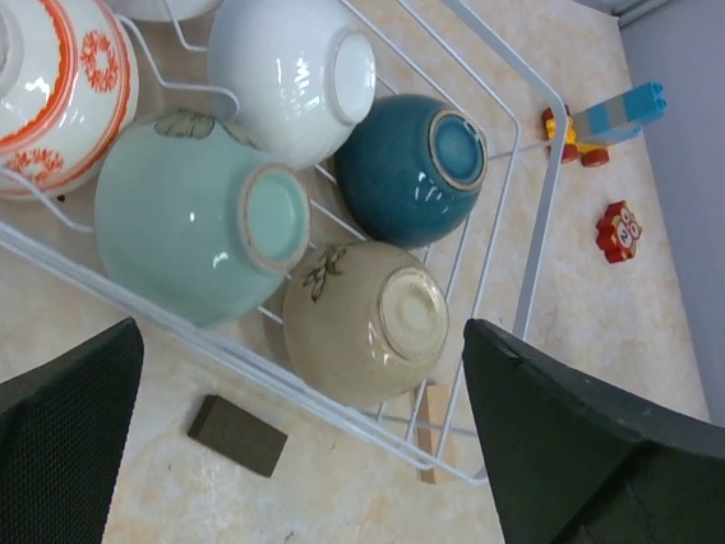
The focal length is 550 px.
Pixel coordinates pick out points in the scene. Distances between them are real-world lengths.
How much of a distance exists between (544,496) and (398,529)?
0.355m

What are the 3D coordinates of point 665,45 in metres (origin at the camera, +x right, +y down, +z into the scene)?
(0.433, -0.327, 0.832)

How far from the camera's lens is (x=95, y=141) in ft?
0.797

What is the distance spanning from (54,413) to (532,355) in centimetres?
9.4

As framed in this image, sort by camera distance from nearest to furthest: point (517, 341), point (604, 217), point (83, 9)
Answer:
point (517, 341) → point (83, 9) → point (604, 217)

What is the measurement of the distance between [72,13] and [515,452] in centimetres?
24.3

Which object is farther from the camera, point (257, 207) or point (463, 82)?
point (463, 82)

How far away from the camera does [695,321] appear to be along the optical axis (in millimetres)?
793

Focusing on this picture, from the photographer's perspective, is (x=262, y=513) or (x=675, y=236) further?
(x=675, y=236)

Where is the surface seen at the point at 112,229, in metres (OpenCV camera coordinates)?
(-0.113, -0.019, 0.239)

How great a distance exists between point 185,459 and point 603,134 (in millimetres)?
533

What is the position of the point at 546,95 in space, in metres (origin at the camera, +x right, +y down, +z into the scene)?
(0.144, -0.140, 0.449)

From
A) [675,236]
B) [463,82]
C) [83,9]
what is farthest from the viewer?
[675,236]

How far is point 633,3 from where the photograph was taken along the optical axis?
843mm

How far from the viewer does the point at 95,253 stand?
32.0 cm

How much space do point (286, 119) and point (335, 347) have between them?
13.9cm

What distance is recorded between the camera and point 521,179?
60.5 cm

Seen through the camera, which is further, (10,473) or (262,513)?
(262,513)

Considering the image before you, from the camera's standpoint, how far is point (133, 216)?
23.8 cm

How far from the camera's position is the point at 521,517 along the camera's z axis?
0.378 feet

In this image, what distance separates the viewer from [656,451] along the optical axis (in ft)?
0.243

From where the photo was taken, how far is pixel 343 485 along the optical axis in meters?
0.401

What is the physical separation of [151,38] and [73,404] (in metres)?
0.341
